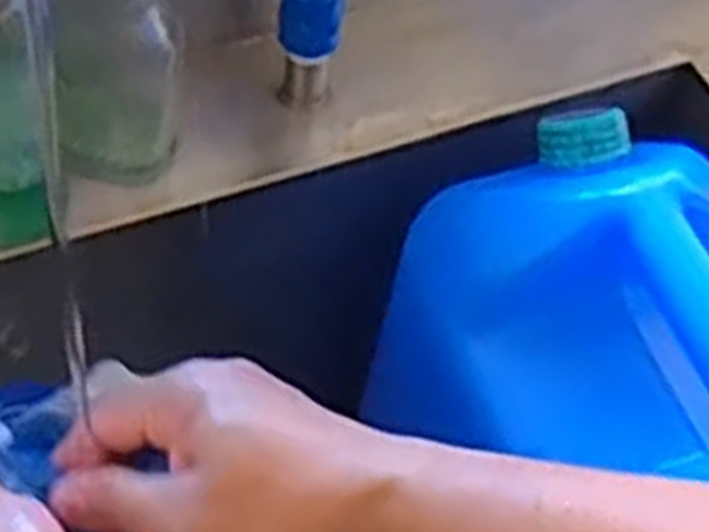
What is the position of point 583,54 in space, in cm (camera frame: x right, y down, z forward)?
(11.6, -10.9, 68.3)

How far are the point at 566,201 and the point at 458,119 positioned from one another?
8.9 cm

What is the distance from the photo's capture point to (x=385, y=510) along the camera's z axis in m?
0.421

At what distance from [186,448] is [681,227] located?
0.243 meters

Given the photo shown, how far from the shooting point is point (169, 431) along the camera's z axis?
0.452 metres

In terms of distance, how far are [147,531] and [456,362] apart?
19.6 centimetres

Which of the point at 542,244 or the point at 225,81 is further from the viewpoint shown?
the point at 225,81

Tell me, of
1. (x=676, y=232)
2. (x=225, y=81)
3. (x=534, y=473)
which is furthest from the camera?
(x=225, y=81)

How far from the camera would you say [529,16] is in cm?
70.0

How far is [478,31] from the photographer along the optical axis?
27.43 inches

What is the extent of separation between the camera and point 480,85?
2.211ft

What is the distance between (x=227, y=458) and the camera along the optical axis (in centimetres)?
43.9

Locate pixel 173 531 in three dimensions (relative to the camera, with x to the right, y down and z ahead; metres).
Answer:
(-0.061, 0.090, 0.435)

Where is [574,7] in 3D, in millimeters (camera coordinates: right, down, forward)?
(115, -137, 700)

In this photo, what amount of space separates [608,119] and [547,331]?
10.0cm

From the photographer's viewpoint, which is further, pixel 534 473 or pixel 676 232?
pixel 676 232

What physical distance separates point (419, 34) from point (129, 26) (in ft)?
0.634

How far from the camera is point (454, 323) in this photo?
600 millimetres

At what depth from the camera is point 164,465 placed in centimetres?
46.0

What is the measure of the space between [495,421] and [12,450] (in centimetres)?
21.6

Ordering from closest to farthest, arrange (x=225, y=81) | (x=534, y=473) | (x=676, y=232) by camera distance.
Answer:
(x=534, y=473) < (x=676, y=232) < (x=225, y=81)

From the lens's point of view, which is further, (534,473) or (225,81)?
(225,81)

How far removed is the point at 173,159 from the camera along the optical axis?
631mm
